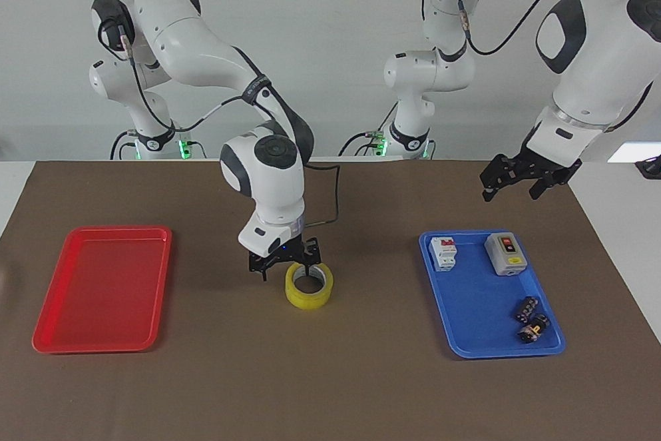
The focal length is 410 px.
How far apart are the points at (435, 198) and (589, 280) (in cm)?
42.4
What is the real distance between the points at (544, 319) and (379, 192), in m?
0.514
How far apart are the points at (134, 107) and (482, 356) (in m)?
1.103
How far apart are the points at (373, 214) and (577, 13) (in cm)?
65.4
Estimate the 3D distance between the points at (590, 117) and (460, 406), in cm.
58.4
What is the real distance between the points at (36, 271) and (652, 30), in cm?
119.5
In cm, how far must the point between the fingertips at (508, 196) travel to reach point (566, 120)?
21.2
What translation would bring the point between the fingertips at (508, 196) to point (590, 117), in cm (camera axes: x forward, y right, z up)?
-21.0, -0.7, 8.3
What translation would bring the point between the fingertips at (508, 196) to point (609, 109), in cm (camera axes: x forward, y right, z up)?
-22.1, 1.0, 9.0
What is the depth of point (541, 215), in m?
1.141
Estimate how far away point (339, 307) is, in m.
0.965
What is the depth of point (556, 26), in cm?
55.5
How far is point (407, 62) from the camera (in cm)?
110.7
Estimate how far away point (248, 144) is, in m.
0.677
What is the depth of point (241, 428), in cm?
80.5
